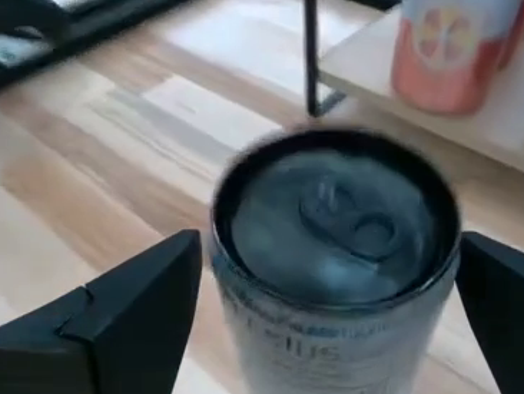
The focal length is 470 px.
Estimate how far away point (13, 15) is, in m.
0.20
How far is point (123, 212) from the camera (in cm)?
31.2
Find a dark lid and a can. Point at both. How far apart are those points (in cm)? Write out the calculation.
Dark lid: pixel (328, 219), depth ≈ 9.9 cm
Can: pixel (334, 255), depth ≈ 9.4 cm
Gap in the image plane ≈ 0.7 cm
Depth gap = 9.9 − 9.4 = 0.5 cm
Total distance = √(gap in the image plane² + depth gap²) = √(0.7² + 0.5²) = 0.9 cm
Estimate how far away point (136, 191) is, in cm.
32.6
